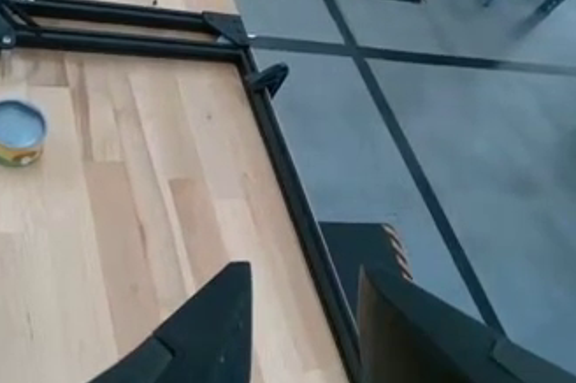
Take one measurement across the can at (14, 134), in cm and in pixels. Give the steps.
Real span ~ 6.9 cm
Edges: (14, 101), (14, 166)
Apparent span = 166 - 101 = 65 px
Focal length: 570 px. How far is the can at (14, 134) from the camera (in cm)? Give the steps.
Distance from the camera = focal length * real span / apparent span = 570 * 6.9 / 65 = 60.5 cm
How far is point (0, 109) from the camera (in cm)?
58.6
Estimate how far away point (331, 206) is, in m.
1.951
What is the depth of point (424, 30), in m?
2.830
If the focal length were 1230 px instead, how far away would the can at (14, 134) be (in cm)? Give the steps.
Distance from the camera = focal length * real span / apparent span = 1230 * 6.9 / 65 = 130.6 cm
